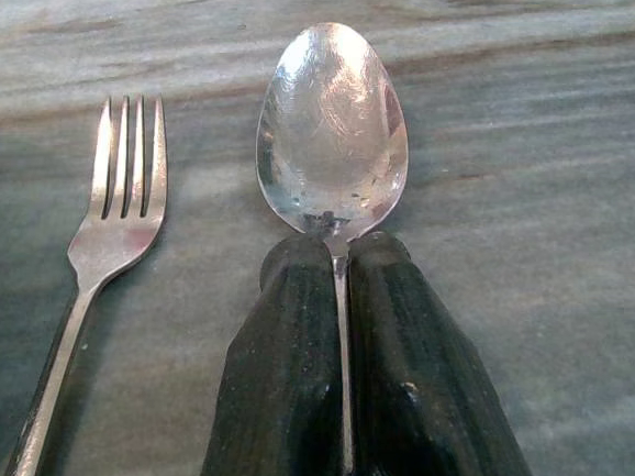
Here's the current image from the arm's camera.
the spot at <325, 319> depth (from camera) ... 6.8 centimetres
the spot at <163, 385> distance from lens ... 9.5 centimetres
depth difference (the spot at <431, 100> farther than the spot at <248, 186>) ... 2.5 centimetres
